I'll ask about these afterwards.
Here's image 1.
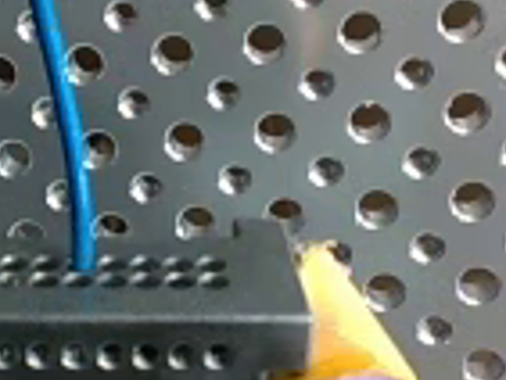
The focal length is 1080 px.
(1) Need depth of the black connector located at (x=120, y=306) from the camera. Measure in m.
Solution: 0.110
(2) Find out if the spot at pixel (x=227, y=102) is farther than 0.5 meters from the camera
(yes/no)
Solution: no
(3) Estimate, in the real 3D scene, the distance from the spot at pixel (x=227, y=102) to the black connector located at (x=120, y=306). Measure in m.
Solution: 0.134
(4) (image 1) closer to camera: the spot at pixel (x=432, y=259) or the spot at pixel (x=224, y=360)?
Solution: spot at pixel (x=224, y=360)
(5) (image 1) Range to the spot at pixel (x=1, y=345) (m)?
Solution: 0.108
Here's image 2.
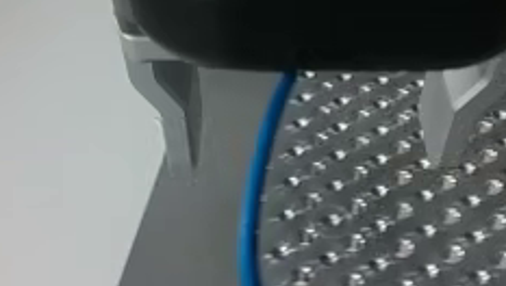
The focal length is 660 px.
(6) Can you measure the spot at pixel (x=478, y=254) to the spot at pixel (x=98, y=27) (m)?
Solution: 1.287
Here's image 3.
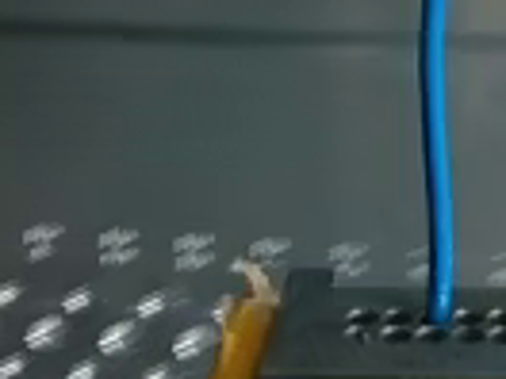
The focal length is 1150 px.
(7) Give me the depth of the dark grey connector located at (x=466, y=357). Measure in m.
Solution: 0.110
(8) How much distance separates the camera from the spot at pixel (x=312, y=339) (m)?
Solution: 0.116
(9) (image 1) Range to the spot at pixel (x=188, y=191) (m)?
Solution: 0.246
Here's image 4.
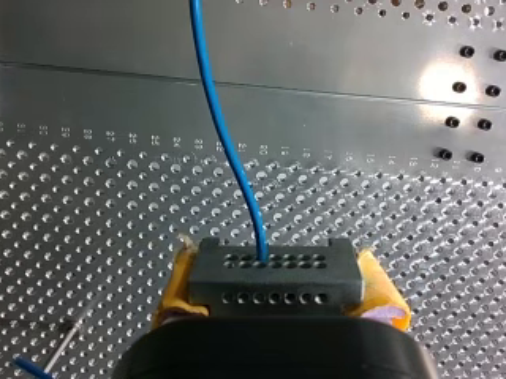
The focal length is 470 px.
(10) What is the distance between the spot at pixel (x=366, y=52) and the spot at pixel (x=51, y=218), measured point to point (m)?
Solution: 0.330
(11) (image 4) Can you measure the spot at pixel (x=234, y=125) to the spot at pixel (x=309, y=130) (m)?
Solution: 0.068
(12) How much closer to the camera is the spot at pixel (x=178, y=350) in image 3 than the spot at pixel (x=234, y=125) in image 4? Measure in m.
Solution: 0.129
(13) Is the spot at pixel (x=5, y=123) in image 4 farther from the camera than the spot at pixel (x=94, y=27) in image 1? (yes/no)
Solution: yes
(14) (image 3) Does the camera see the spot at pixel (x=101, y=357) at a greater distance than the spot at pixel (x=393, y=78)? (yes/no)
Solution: yes
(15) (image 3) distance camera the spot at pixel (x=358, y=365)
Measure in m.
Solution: 0.110
